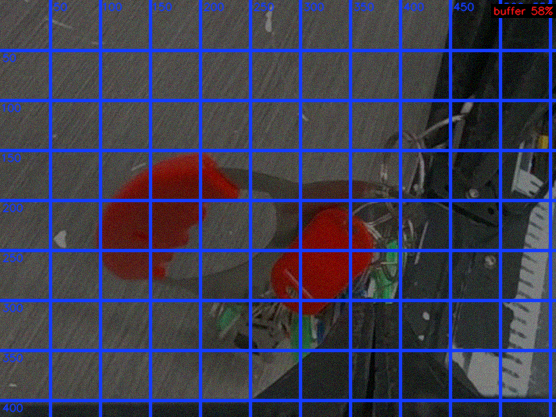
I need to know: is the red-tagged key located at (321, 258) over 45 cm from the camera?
nope
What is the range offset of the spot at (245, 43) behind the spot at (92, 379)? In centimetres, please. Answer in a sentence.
The spot at (245, 43) sits deeper in the scene than the spot at (92, 379), by 12.7 cm.
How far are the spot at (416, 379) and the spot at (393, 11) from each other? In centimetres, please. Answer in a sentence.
The 3D distance between the spot at (416, 379) and the spot at (393, 11) comes to 48.0 cm.
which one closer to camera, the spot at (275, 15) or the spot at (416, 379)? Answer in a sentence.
Of the spot at (275, 15) and the spot at (416, 379), the camera is closer to the spot at (416, 379).
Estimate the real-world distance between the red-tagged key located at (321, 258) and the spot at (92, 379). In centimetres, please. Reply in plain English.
Straight-line distance, the red-tagged key located at (321, 258) to the spot at (92, 379): 19.6 cm.
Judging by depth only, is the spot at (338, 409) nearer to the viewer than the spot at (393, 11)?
yep
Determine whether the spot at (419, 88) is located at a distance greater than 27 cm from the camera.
yep
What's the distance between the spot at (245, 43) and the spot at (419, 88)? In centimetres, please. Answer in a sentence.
The vector from the spot at (245, 43) to the spot at (419, 88) has a length of 14.7 cm.
